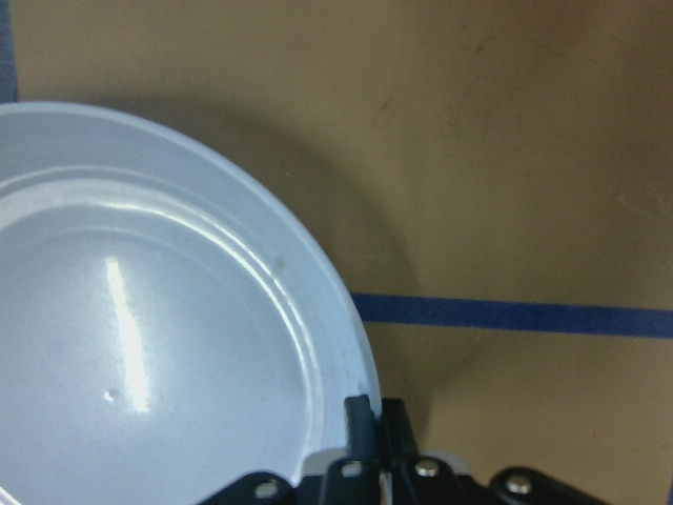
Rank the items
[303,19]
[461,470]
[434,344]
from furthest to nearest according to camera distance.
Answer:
1. [434,344]
2. [303,19]
3. [461,470]

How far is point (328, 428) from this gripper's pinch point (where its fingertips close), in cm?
1.7

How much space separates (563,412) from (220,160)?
0.14 m

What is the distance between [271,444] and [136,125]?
11.8cm

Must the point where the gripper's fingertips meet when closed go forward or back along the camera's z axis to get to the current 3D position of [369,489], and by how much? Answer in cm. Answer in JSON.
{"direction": "back", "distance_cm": 5.4}

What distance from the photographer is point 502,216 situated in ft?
0.51

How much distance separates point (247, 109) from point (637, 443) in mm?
175

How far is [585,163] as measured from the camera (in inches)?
5.94

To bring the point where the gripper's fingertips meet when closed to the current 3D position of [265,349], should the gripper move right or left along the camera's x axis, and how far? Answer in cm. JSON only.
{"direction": "left", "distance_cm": 3.7}

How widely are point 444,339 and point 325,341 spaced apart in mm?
41

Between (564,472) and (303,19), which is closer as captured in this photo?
(303,19)

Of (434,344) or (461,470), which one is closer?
(461,470)

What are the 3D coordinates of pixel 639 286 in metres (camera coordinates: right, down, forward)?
(0.098, 0.011, 0.158)

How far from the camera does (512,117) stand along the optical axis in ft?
0.49

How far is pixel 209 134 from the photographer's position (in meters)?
0.16

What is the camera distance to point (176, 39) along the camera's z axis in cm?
15.2

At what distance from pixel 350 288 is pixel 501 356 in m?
0.06

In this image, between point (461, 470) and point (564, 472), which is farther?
point (564, 472)

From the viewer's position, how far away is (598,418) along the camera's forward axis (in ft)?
0.56

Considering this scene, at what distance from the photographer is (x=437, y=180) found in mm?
155

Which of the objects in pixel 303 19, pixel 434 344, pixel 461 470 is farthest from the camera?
pixel 434 344

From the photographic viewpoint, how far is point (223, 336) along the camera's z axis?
0.17 m

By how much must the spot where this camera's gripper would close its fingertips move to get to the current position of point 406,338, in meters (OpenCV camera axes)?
(0.012, -0.028, 0.008)

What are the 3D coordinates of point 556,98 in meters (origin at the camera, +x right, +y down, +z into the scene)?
(0.066, -0.046, 0.147)

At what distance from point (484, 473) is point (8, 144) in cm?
19.8

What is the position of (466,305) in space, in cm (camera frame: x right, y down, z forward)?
(4.3, 1.8, 16.4)

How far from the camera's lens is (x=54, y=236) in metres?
0.16
